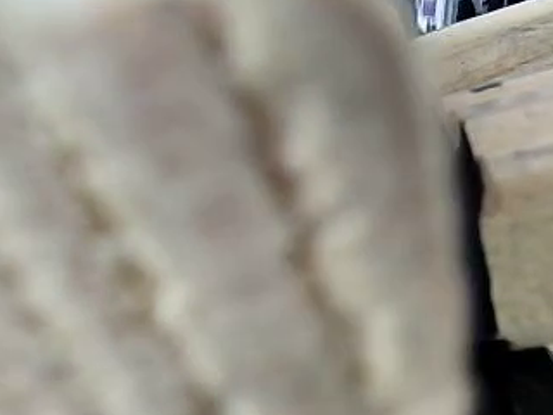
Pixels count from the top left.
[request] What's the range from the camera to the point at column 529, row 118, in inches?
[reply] 2.4
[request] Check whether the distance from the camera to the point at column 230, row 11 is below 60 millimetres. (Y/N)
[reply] Y
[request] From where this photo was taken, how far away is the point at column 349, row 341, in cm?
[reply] 5.1
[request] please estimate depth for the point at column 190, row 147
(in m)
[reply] 0.050
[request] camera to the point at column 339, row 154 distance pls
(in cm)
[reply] 4.9
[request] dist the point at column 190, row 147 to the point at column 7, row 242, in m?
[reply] 0.020
